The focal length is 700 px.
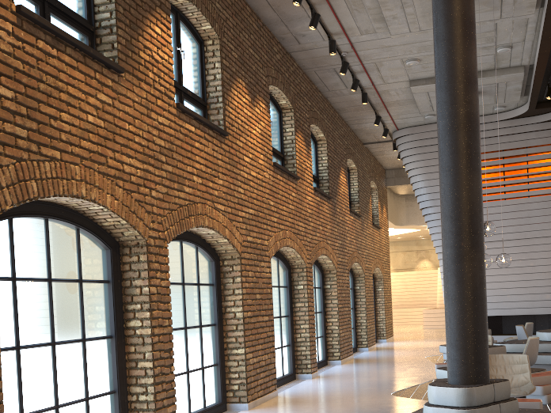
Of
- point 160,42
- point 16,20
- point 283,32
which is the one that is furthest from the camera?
point 283,32

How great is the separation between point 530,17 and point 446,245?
7.19 metres

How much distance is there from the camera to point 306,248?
45.0ft

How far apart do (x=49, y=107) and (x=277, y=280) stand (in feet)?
24.9

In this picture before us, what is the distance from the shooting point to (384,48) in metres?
13.6

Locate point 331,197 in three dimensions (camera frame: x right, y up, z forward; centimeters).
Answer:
(127, 19, 1606)

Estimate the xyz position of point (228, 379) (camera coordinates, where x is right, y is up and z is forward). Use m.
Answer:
(-0.68, -2.48, 9.84)

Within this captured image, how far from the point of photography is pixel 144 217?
731 cm

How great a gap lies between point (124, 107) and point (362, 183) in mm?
14193

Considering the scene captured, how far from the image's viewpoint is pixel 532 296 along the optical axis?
17.8 m

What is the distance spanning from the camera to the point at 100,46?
7.23m

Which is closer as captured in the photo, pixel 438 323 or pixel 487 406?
pixel 487 406

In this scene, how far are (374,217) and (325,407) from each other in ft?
47.4

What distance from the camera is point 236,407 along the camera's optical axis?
9.73 m

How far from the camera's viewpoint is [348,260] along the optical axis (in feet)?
58.4

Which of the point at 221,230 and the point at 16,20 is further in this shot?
the point at 221,230

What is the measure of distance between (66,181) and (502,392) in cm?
425

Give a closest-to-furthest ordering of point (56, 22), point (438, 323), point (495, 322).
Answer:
point (56, 22)
point (495, 322)
point (438, 323)

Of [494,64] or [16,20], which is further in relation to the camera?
[494,64]

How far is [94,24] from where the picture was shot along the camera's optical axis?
286 inches

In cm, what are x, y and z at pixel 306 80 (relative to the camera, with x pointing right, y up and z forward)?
(65, 254, 1487)

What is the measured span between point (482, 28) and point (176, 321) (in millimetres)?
7829

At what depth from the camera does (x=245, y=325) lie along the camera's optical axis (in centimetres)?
992
